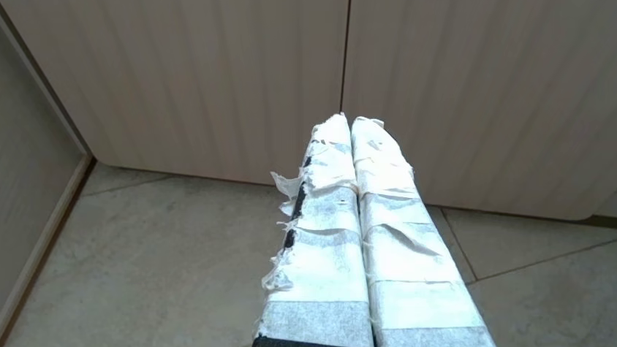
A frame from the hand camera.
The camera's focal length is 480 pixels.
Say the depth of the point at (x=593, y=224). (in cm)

86.4 centimetres

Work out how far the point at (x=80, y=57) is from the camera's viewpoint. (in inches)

25.3 inches

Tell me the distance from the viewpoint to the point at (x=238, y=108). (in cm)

69.3 centimetres

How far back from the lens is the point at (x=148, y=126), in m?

0.758 metres

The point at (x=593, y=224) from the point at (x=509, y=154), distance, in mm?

309 millimetres

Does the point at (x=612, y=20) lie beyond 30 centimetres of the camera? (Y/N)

Y

